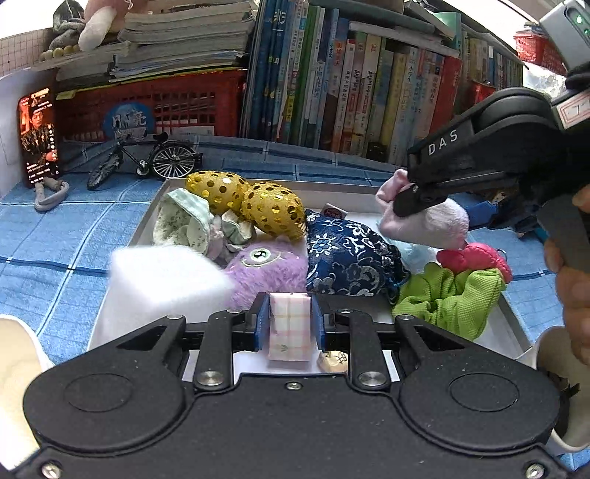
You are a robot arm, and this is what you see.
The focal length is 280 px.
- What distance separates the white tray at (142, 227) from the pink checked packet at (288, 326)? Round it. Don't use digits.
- Fifteen centimetres
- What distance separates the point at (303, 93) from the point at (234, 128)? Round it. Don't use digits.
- Twelve centimetres
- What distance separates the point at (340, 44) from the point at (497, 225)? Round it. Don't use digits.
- Thirty-six centimetres
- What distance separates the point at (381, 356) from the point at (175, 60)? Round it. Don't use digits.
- Forty centimetres
